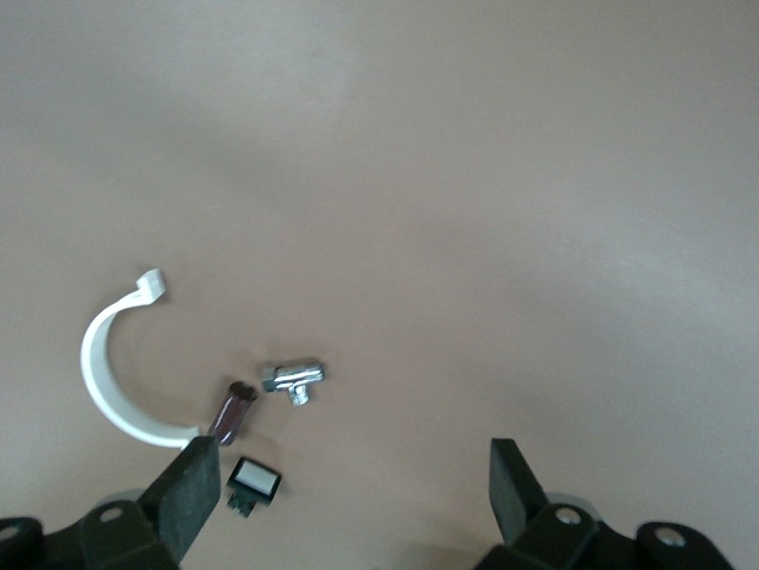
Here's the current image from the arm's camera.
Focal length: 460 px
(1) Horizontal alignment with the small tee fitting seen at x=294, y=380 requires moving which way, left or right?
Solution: left
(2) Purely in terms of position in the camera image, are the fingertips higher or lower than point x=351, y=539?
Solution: higher
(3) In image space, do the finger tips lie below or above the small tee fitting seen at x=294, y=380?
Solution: below
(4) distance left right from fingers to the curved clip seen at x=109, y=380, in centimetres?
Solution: left by 27.4 centimetres
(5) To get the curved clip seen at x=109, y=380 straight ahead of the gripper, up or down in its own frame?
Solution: down
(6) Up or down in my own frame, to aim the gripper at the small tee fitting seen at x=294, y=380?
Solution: down
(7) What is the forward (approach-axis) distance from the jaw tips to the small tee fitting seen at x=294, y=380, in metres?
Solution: 0.277 metres
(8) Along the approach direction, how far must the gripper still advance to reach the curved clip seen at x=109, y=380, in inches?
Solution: 12.0 inches
